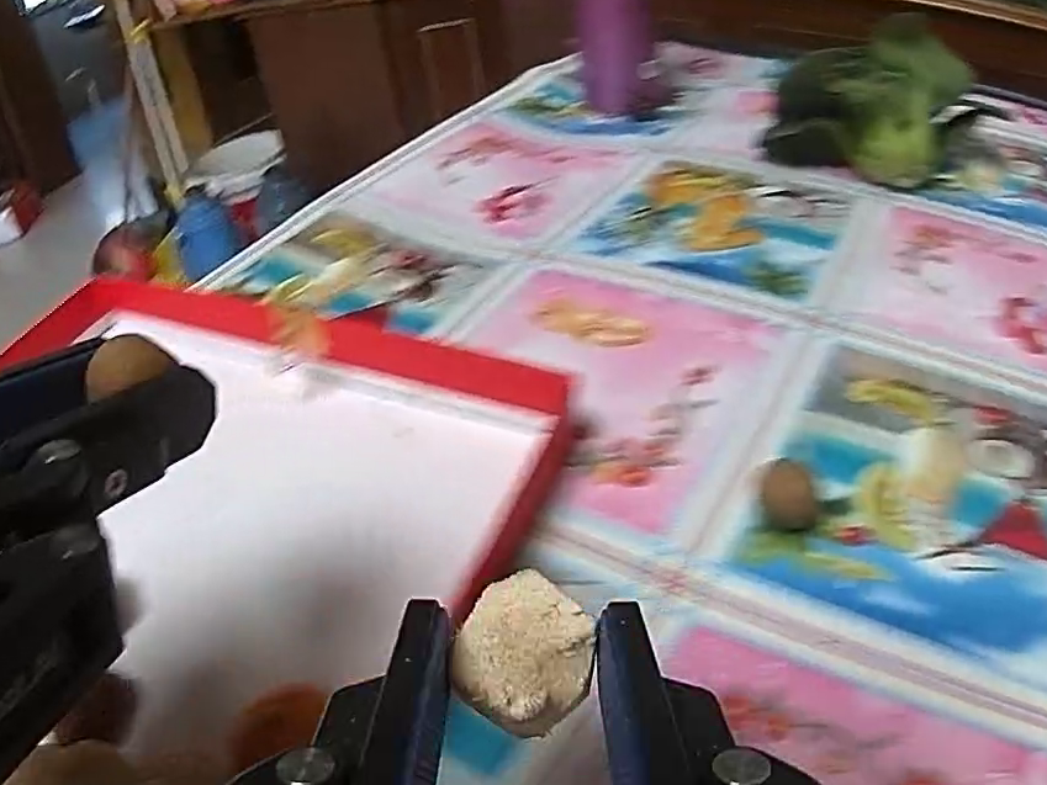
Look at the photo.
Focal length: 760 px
[request] 0.39 in: is the pale round chunk at 521,668 wider than that?
[reply] yes
[request] Of the pale round chunk at 521,668 and the small brown round fruit at 123,362, which one is farther from the camera?
[reply] The small brown round fruit, by depth.
